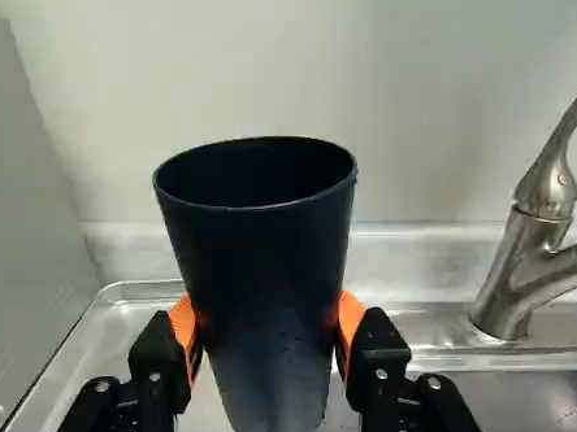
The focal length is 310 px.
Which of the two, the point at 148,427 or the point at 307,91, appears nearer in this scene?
the point at 148,427

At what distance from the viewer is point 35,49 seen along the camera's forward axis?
312 millimetres

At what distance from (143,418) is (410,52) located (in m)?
0.383

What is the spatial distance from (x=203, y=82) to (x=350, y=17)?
0.161 m

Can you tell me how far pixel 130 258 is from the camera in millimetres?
399

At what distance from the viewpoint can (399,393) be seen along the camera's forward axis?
0.116 m

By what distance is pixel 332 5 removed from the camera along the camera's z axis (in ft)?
1.059

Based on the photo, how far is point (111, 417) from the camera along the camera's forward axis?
0.102 m

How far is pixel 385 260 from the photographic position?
1.379ft

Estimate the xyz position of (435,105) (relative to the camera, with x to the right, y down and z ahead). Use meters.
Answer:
(0.161, -0.120, 0.367)

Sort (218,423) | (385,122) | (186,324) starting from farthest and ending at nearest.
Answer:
(385,122) → (218,423) → (186,324)

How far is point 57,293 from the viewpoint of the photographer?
29.9 centimetres

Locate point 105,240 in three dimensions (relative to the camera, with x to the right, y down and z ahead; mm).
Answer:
(-240, 33, 388)

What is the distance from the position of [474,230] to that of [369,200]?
0.479 ft

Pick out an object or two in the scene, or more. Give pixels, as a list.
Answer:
- dark cup [267,295]

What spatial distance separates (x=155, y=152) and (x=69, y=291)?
0.184 metres

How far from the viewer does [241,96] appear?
0.348 metres

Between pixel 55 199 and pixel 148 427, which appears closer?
pixel 148 427
